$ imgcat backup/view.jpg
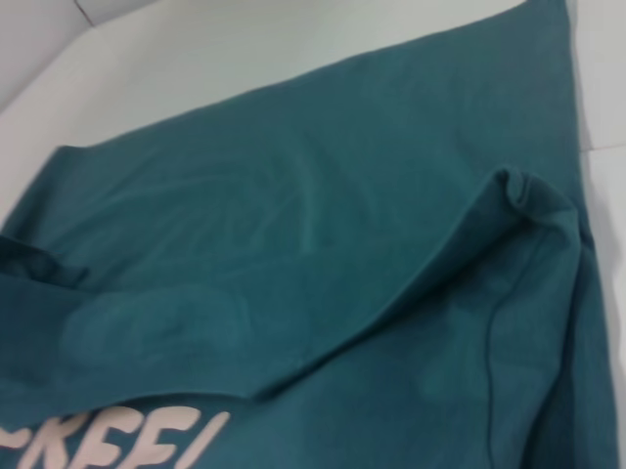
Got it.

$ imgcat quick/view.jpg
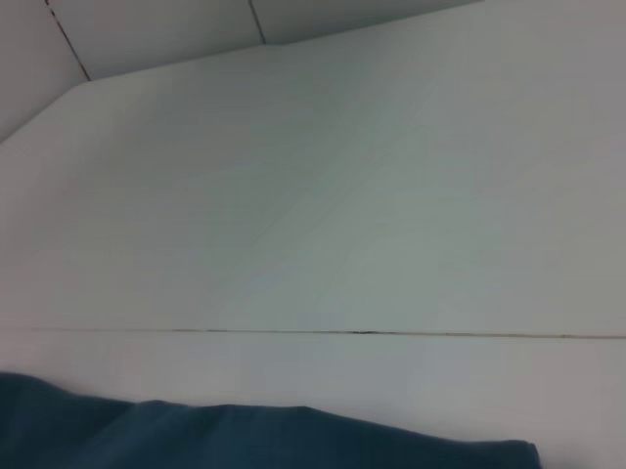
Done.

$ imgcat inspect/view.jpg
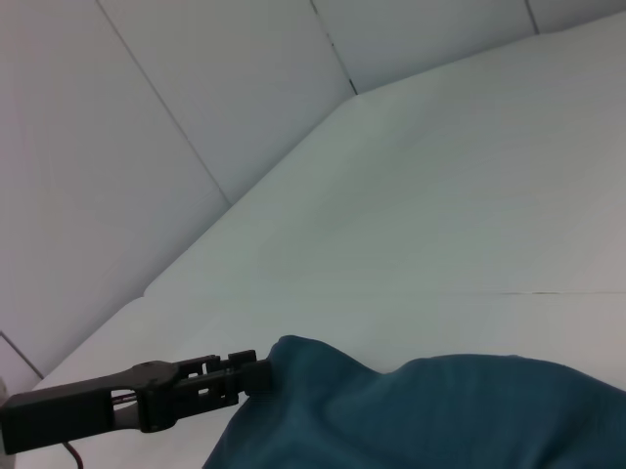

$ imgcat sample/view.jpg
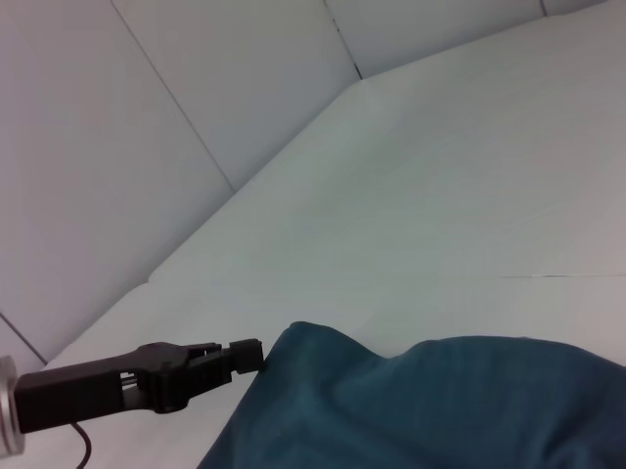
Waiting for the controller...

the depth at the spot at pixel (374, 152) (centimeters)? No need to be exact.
Around 79 centimetres.
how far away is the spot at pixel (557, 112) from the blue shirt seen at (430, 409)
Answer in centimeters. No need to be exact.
Around 39 centimetres.
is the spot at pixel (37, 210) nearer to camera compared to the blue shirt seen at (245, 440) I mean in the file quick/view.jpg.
No.
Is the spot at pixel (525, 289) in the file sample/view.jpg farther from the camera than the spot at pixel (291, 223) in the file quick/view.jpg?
No.
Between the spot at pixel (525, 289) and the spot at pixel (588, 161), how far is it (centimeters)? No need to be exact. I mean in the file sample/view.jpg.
Around 16 centimetres.
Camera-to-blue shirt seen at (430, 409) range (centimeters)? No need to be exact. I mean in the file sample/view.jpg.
Around 36 centimetres.
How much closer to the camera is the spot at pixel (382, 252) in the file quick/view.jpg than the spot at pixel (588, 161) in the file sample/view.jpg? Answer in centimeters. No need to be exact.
8 centimetres.
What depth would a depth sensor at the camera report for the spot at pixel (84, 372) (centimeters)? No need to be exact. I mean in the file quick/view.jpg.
Around 43 centimetres.
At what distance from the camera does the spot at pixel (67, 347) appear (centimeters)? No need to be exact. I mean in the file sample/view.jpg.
Around 77 centimetres.
